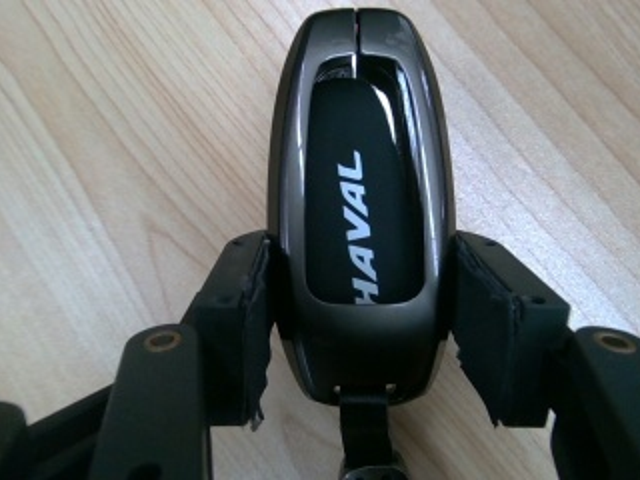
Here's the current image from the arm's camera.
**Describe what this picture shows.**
A black gripper holds a dark car key fob marked HAVAL between its two fingers, above a light wood-grain surface.

**What's the z-distance of the point at (327, 391) from the camera, in inches? Digits only.**
3.6

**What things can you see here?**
A HAVAL car key fob with a strap, two black gripper fingers, and a wood-grain surface.

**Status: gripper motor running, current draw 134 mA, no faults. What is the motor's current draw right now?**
134 mA

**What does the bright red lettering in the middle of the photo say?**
The lettering is white; it says HAVAL.

